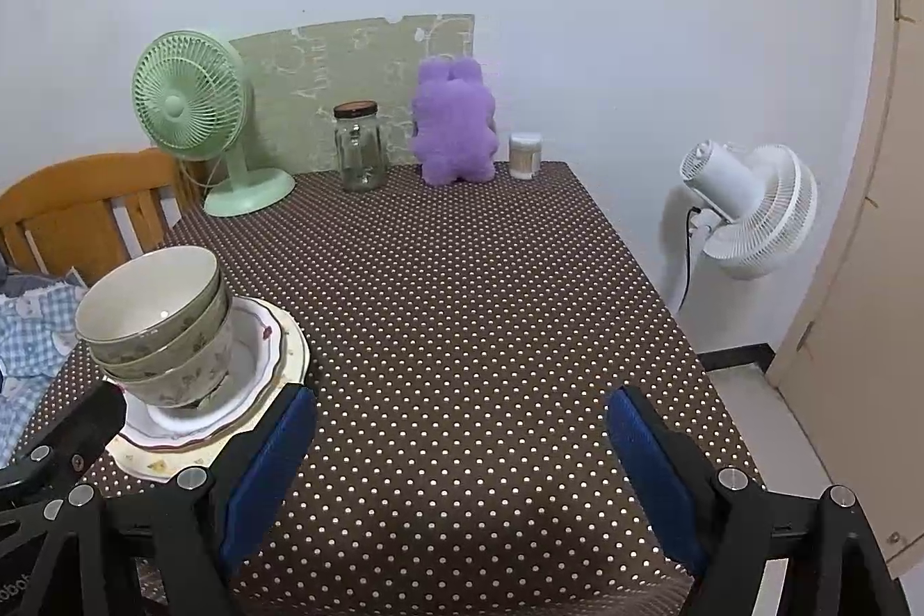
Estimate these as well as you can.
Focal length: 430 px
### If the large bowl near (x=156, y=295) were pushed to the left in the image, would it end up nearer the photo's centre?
No.

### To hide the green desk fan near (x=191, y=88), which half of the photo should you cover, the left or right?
Left.

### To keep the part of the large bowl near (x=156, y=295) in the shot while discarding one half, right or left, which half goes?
Right.

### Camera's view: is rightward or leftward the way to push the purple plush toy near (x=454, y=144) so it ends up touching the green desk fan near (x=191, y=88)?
Leftward.

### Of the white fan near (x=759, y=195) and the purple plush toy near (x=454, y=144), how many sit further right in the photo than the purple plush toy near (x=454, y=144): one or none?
One.

